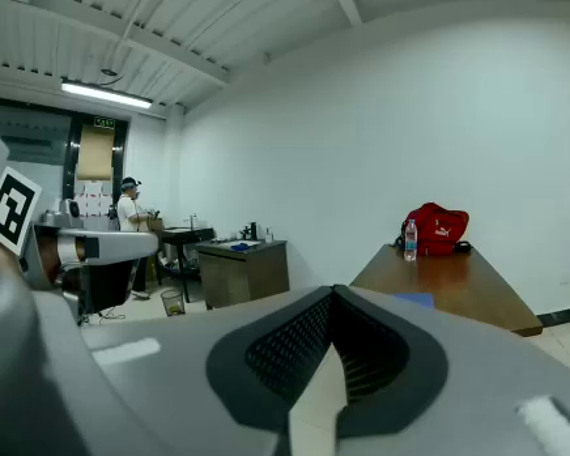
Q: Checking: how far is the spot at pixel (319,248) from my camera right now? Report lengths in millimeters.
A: The depth is 1628 millimeters.
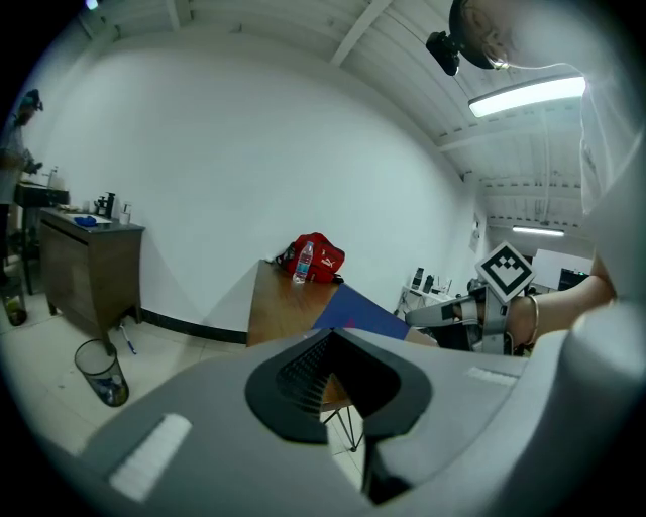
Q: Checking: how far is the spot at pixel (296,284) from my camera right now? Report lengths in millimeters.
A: The depth is 742 millimeters.
